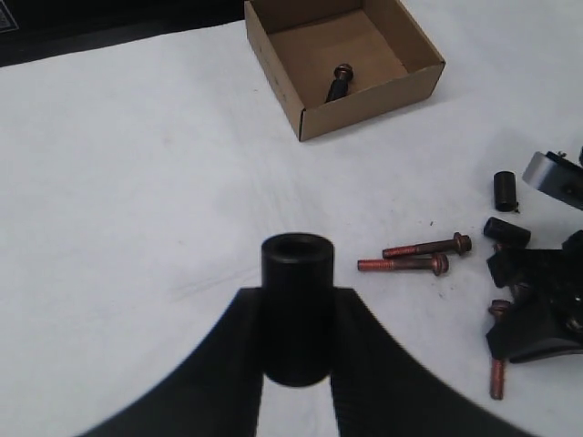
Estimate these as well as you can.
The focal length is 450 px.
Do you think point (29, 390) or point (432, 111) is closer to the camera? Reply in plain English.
Going with point (29, 390).

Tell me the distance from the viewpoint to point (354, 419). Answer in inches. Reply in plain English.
3.3 inches from the camera.

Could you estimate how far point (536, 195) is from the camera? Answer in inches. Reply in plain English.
It's about 16.0 inches away.

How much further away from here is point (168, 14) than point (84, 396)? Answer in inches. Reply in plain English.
Point (168, 14) is farther by 7.8 inches.

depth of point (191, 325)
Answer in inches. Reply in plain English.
Looks like 13.6 inches.

